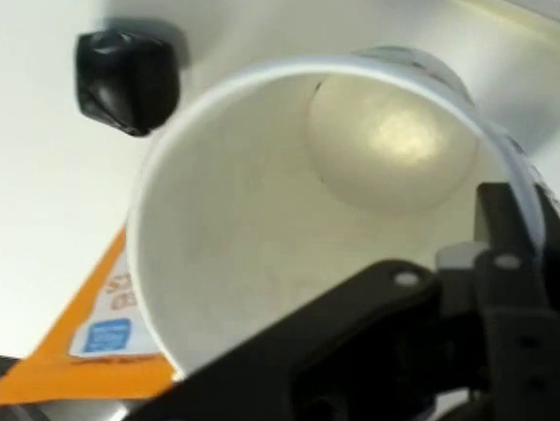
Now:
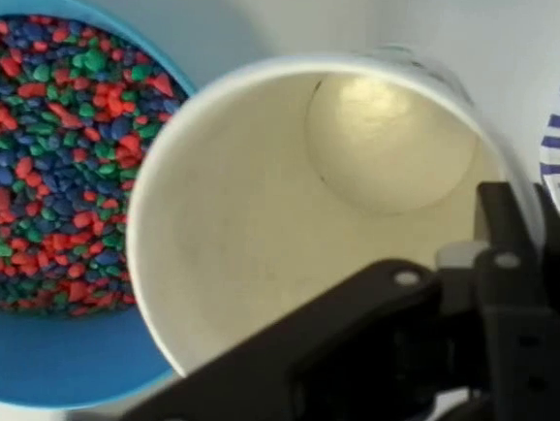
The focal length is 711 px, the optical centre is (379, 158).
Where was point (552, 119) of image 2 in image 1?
out of view
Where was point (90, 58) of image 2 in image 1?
out of view
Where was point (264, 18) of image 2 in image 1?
out of view
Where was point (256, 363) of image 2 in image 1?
on the gripper
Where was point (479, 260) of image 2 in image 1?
on the gripper
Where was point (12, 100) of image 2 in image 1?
out of view
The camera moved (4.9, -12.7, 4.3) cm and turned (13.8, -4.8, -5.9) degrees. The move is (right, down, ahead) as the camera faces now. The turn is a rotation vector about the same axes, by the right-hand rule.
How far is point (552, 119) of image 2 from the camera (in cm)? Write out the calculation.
Match in image 1: out of view, so can't triangulate
Estimated depth ≈ 28.3 cm
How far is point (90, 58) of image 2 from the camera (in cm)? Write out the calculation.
Match in image 1: out of view, so can't triangulate
Estimated depth ≈ 28.0 cm
